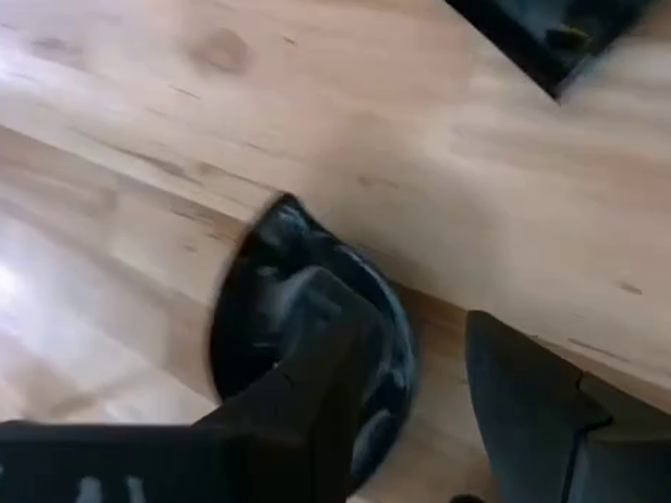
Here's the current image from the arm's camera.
Which is farther from the spot the photo was taken from, the spot at (135, 39) or the spot at (80, 314)?
(A) the spot at (80, 314)
(B) the spot at (135, 39)
(A) the spot at (80, 314)
Is the spot at (440, 302) further away from the camera than the spot at (164, 430)?
(A) Yes
(B) No
(A) Yes
How far is the spot at (499, 271) beyond the spot at (288, 482) as seen from the camera?
(A) 6.9 centimeters
(B) 4.6 centimeters
(C) 10.2 centimeters
(D) 15.2 centimeters
(C) 10.2 centimeters
Along the viewing direction, how far away is the spot at (606, 230)?
(A) 12.9 centimeters
(B) 6.2 centimeters
(C) 4.3 centimeters
(D) 9.0 centimeters
(A) 12.9 centimeters
Based on this photo, what's the distance between the spot at (80, 314) and the spot at (164, 430)?
(A) 28.5 centimeters
(B) 53.0 centimeters
(A) 28.5 centimeters
how far apart the spot at (606, 230) and the spot at (499, 271)
(A) 3.4 centimeters
(B) 1.8 centimeters
(A) 3.4 centimeters
How distant is the spot at (440, 302) from the spot at (135, 39)?
(A) 35.5 centimeters
(B) 19.9 centimeters
(B) 19.9 centimeters
